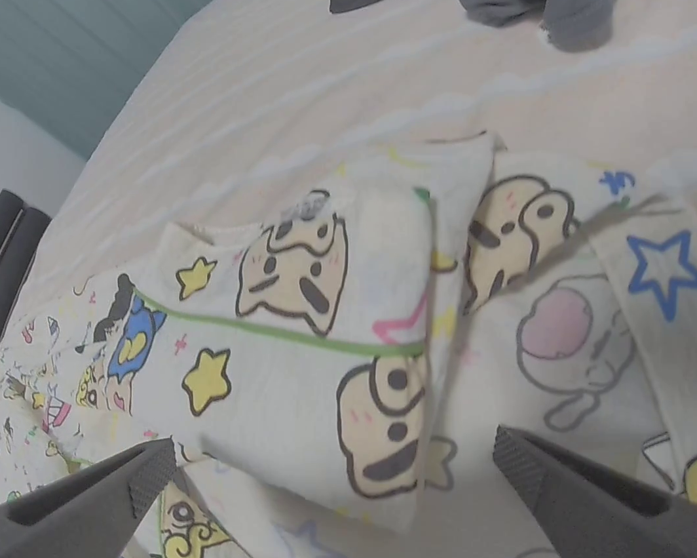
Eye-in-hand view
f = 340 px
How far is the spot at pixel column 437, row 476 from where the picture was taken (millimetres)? 89 millimetres
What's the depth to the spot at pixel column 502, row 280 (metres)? 0.101 metres
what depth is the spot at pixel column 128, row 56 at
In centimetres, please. 128.7 centimetres
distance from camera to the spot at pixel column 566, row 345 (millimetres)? 89 millimetres
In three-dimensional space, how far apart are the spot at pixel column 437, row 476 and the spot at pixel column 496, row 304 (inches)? 2.2 inches
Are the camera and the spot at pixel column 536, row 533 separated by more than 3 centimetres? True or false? True
